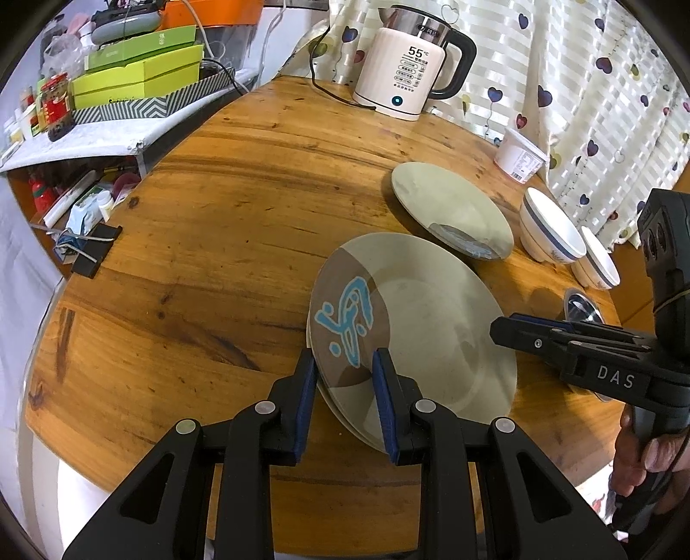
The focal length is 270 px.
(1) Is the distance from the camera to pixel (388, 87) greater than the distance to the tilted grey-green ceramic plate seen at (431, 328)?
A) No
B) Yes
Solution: B
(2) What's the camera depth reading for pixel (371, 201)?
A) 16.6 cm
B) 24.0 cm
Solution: B
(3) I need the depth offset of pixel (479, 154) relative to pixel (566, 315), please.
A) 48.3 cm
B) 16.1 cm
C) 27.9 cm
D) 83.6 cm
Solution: C
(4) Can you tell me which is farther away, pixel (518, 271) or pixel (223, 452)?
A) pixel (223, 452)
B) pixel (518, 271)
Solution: B
